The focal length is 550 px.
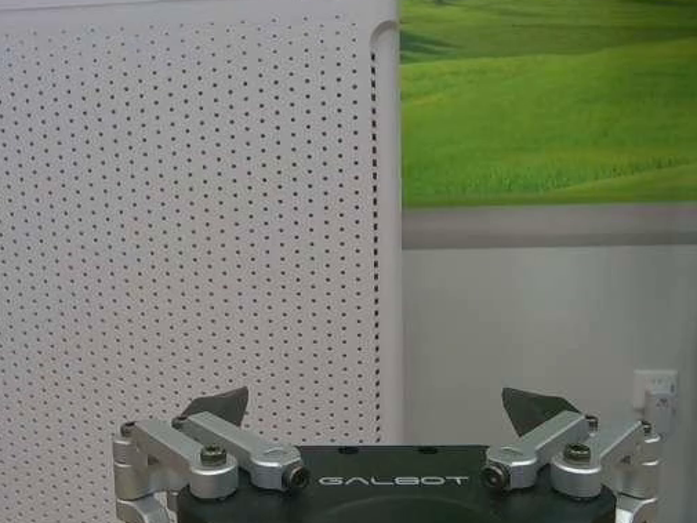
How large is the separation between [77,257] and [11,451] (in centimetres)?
27.1

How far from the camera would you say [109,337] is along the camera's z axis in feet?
2.094

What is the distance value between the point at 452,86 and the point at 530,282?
1.365 ft

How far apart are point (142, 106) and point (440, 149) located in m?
0.629

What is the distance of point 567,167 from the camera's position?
1056 mm

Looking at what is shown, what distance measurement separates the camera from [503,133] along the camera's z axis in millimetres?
1061

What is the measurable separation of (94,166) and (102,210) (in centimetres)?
5.0

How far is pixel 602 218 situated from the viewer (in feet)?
3.484

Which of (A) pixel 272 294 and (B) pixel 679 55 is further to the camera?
(B) pixel 679 55

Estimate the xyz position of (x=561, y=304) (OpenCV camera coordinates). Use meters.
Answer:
(0.427, 0.087, 1.091)

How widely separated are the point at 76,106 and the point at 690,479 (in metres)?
1.290

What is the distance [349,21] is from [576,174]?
66.2 cm

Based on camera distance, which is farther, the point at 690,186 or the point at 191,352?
the point at 690,186

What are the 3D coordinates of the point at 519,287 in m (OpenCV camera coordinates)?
(0.344, 0.054, 1.095)

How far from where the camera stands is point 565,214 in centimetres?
106.8

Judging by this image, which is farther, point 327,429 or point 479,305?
point 479,305

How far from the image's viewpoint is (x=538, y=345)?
3.626 ft

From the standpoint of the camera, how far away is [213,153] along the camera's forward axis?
0.598 m

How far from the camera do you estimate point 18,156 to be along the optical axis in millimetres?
621

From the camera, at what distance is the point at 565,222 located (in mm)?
1070

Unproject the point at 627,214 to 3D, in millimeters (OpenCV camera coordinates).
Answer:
(542, -91, 1056)
